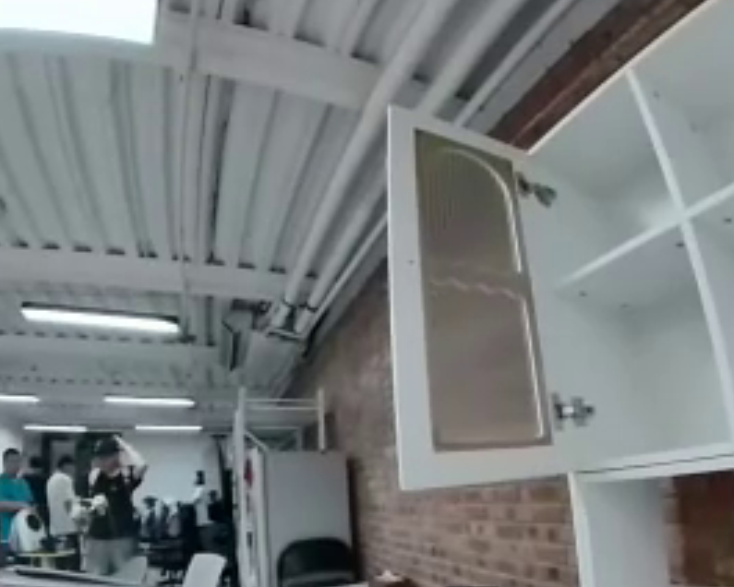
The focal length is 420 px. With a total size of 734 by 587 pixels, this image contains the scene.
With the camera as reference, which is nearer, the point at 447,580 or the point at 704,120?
the point at 704,120

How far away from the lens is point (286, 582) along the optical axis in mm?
2025

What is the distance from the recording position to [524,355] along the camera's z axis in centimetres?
62.0

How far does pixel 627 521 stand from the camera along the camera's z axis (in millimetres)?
541

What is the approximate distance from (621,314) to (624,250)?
254 mm

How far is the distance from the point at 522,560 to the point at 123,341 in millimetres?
4323

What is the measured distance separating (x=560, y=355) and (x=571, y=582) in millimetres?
687

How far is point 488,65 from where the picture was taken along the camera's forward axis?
4.696ft

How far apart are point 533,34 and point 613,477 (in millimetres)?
1293

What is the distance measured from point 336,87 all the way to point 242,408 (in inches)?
86.71

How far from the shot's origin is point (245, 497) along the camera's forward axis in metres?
2.546

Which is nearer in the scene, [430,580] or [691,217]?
[691,217]

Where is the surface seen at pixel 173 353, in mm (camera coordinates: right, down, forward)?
(-1985, 545, 4285)

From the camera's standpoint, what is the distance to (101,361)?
4.424 meters

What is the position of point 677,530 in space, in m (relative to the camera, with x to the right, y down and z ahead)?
(0.602, 0.464, 0.588)

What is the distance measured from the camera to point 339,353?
120.10 inches

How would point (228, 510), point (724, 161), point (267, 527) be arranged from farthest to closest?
point (228, 510) > point (267, 527) > point (724, 161)

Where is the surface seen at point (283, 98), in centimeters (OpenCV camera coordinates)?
(-40.4, -89.7, 196.8)

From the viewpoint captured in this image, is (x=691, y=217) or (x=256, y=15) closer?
(x=691, y=217)

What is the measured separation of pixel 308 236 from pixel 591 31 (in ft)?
5.209

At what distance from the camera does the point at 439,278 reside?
2.075 ft

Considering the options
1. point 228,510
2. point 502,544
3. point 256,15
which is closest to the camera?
point 502,544

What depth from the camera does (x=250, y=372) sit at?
4.507m
